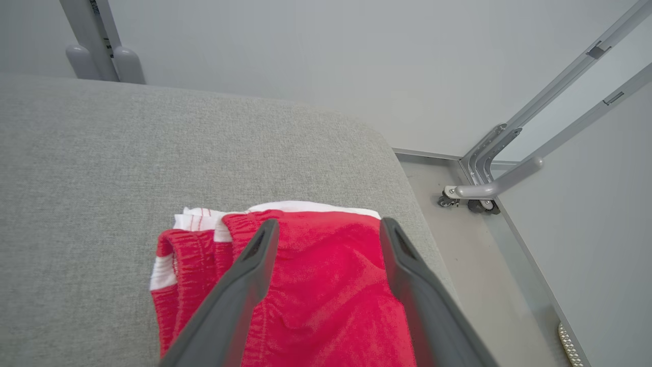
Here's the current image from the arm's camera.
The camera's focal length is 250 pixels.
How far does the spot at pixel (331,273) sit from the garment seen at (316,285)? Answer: ~12 millimetres
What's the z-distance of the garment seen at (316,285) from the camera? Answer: 148 millimetres, roughly.
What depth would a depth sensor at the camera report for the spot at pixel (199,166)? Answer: About 207 millimetres.
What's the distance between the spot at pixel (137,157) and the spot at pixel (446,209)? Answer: Approximately 750 millimetres.
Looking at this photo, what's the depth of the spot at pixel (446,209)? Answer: Roughly 740 millimetres.
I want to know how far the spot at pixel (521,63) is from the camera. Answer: Around 549 millimetres.
